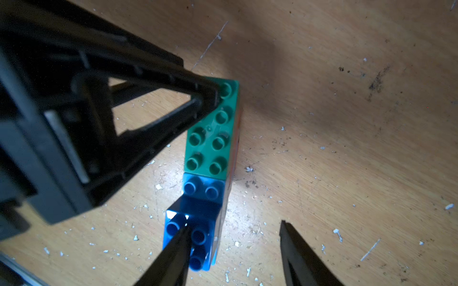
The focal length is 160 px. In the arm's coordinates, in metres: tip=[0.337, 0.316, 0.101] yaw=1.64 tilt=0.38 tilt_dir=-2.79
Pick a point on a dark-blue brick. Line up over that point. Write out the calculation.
Dark-blue brick: pixel (203, 210)
Going straight down, the gripper lands at: (240, 180)
Error right in the picture ≈ -0.018 m
Error up in the picture ≈ 0.010 m (as if seen from straight overhead; perspective puts the point's pixel below the landing spot)
Picture right, in the arm's axes = (cos(yaw), sin(yaw)) = (cos(1.64), sin(1.64)) = (-0.069, 0.998)
Picture up, in the arm's axes = (-sin(yaw), cos(yaw)) = (-0.998, -0.069)
Move = error right × picture right + error up × picture up = -0.018 × (-0.069, 0.998) + 0.010 × (-0.998, -0.069) = (-0.009, -0.019) m
Goal = tip + move = (0.337, 0.316) + (-0.009, -0.019) = (0.328, 0.297) m
Distance to move = √((-0.009)² + (-0.019)²) = 0.021 m
Lined up before moving (within 0.02 m)? 0.021 ≥ 0.02, so no
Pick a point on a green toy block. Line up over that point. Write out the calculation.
Green toy block: pixel (210, 148)
Going straight down, the gripper lands at: (240, 180)
Error right in the picture ≈ -0.017 m
Error up in the picture ≈ 0.045 m
Picture right, in the arm's axes = (cos(yaw), sin(yaw)) = (cos(1.64), sin(1.64)) = (-0.069, 0.998)
Picture up, in the arm's axes = (-sin(yaw), cos(yaw)) = (-0.998, -0.069)
Move = error right × picture right + error up × picture up = -0.017 × (-0.069, 0.998) + 0.045 × (-0.998, -0.069) = (-0.044, -0.020) m
Goal = tip + move = (0.337, 0.316) + (-0.044, -0.020) = (0.293, 0.296) m
Distance to move = √((-0.044)² + (-0.020)²) = 0.048 m
Lined up before moving (within 0.02 m)? 0.048 ≥ 0.02, so no
